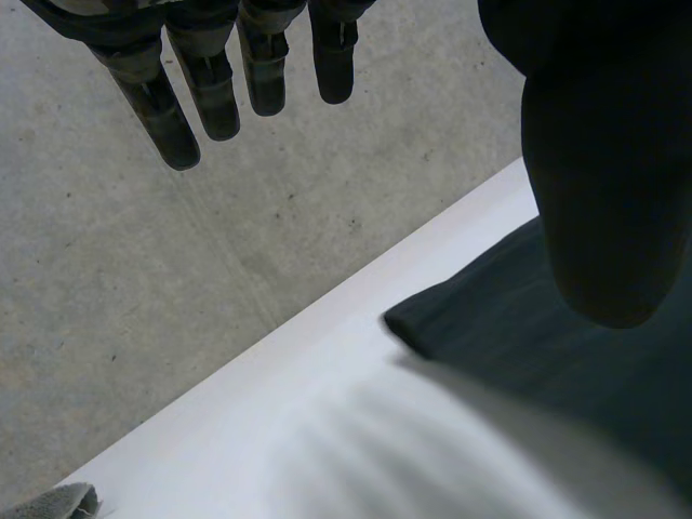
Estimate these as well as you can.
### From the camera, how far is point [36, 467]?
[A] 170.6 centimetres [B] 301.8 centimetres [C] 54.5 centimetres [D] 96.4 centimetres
[C] 54.5 centimetres

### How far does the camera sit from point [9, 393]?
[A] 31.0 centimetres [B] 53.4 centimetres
[B] 53.4 centimetres

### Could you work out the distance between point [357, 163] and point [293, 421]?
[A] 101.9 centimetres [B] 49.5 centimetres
[B] 49.5 centimetres

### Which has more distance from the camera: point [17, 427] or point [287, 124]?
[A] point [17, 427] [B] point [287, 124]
[B] point [287, 124]

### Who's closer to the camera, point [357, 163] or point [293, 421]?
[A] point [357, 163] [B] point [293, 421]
[B] point [293, 421]

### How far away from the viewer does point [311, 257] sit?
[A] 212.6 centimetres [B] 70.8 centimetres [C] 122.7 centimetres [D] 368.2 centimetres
[B] 70.8 centimetres

